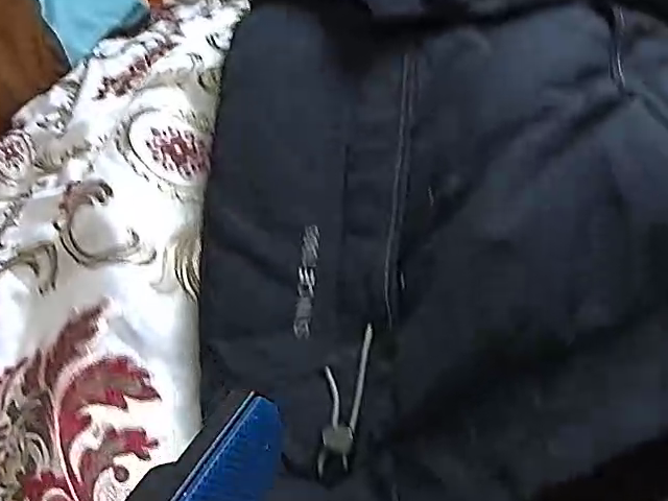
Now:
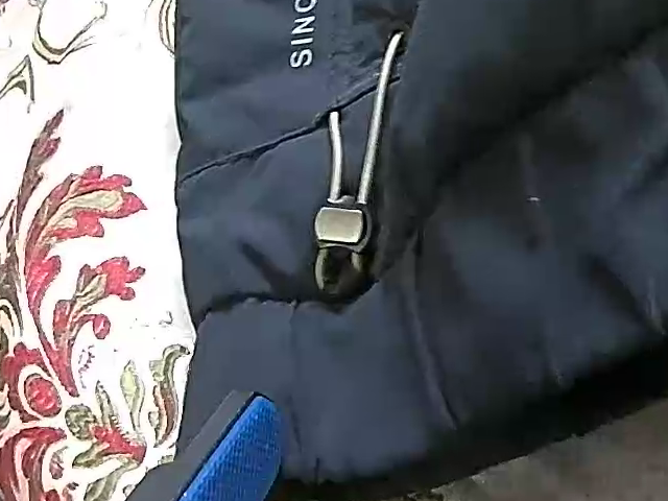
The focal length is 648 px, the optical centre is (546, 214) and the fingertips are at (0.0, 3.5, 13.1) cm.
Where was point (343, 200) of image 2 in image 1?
[340, 426]
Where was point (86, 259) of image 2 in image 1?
[111, 422]
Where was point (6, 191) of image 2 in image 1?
[21, 348]
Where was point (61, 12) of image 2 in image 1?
[94, 224]
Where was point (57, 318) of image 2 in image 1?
[84, 460]
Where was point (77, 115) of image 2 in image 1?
[112, 314]
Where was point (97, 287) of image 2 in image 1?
[119, 445]
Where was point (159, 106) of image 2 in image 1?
[179, 328]
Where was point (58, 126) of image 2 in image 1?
[96, 318]
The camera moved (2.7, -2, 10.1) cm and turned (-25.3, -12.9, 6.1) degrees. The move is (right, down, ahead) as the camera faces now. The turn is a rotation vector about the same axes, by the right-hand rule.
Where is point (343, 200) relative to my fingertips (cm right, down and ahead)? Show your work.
In image 1: (340, 426)
Lens distortion: noticeable, but triangulation still works here
Corrected for the turn = (340, 426) rotated by (25.3, 12.9, -6.1) degrees = (507, 141)
Parallax in x = 507 - 343 = 164 px
Pixels from centre = 507 - 546 = -39 px
Depth = (focal length * move right - pixels from centre * move ahead) / parallax = (648 * 2.7 - (-39) * 10.1) / 164 = (1749.6 - (-393.9)) / 164 = 2143.5 / 164 = 13.1 cm
Right of the camera = (x - centre x) * depth / focal length = (343 - 546) * 13.1 / 648 = -4.1 cm
Down from the camera = (y - centre y) * depth / focal length = (200 - 214) * 13.1 / 648 = -0.3 cm
Offset = (right, down, depth) - fingertips = (-4.1, -0.3, 13.1) - (0.0, 3.5, 13.1) = (-4.1, -3.8, 0.0) cm
Would the fingertips close on that exact spot? no
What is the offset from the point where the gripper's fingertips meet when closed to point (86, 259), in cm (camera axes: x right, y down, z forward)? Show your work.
In image 1: (111, 422)
Lens distortion: noticeable, but triangulation still works here
Corrected for the turn = (111, 422) rotated by (25.3, 12.9, -6.1) degrees = (319, 153)
Parallax in x = 319 - 86 = 233 px
Pixels from centre = 319 - 546 = -227 px
Depth = (focal length * move right - pixels from centre * move ahead) / parallax = (648 * 2.7 - (-227) * 10.1) / 233 = (1749.6 - (-2292.7)) / 233 = 4042.3 / 233 = 17.3 cm
Right of the camera ≈ -15.2 cm
Down from the camera ≈ 1.5 cm
Offset = (right, down, depth) - fingertips = (-15.2, 1.5, 17.3) - (0.0, 3.5, 13.1) = (-15.2, -2.0, 4.2) cm
Would the fingertips close on that exact spot? no
